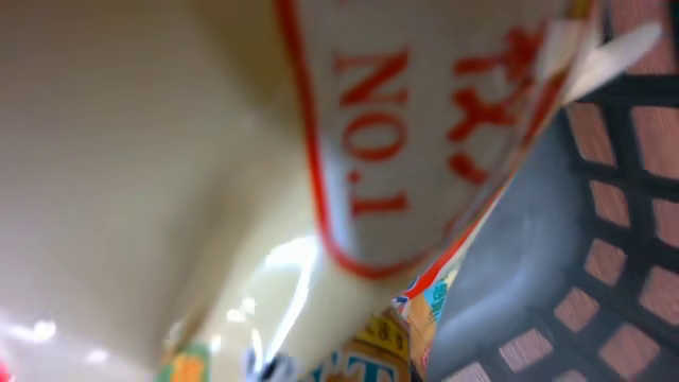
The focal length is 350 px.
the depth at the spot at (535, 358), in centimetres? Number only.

14.9

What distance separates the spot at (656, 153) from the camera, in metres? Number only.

0.101

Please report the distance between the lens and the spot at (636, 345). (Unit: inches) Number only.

5.0

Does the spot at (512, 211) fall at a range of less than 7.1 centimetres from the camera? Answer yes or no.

no

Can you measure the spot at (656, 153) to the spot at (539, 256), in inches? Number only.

2.8

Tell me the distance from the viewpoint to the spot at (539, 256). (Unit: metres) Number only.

0.159

